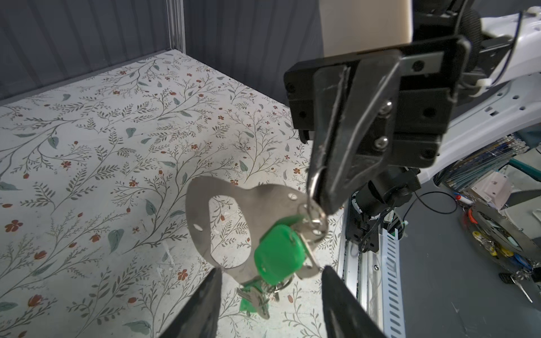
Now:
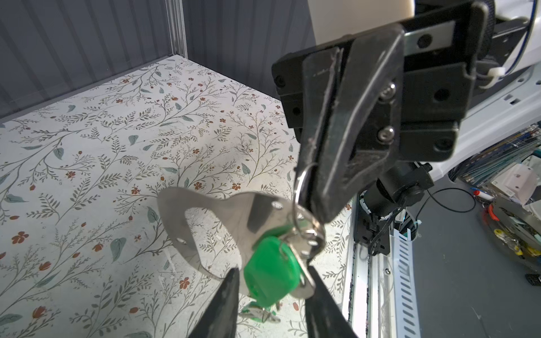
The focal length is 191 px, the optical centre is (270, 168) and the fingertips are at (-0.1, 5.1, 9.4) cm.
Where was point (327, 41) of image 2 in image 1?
[334, 55]
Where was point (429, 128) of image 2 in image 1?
[416, 139]
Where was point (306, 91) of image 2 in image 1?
[317, 103]
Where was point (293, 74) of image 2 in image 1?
[302, 83]
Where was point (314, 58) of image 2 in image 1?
[324, 73]
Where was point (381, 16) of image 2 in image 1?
[382, 38]
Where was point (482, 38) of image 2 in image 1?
[466, 65]
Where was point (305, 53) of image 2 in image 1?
[315, 66]
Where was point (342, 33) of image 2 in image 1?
[348, 51]
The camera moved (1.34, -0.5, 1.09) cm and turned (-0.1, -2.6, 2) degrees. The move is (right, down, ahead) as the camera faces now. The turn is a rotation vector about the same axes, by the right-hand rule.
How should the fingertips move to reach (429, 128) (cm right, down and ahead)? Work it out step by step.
In image 1: (416, 139)
Lens distortion: small
With the camera's turn undone = (416, 139) rotated by (0.1, 2.6, -2) degrees = (429, 132)
Disparity in y = 132 - 128 = 4 px, too small to triangulate
Estimated depth: about 10.3 cm
Right of the camera = (x - centre x) * depth / focal length = (429 - 270) * 10.3 / 191 = 8.6 cm
Down from the camera = (y - centre y) * depth / focal length = (128 - 168) * 10.3 / 191 = -2.2 cm
Offset = (right, down, depth) - fingertips = (8.6, -2.2, 10.3) - (-0.1, 5.1, 9.4) = (8.7, -7.3, 0.9) cm
If I closed now, would that point be between the fingertips? no
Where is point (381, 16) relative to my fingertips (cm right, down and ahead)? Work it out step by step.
In image 1: (382, 38)
Lens distortion: small, but non-square pixels can throw off triangulation
Estimated depth: about 10.1 cm
Right of the camera: about 5.9 cm
Down from the camera: about -7.6 cm
Offset = (right, down, depth) - fingertips = (5.9, -7.6, 10.1) - (-0.1, 5.1, 9.4) = (6.0, -12.7, 0.7) cm
If I closed now, would that point be between the fingertips? no
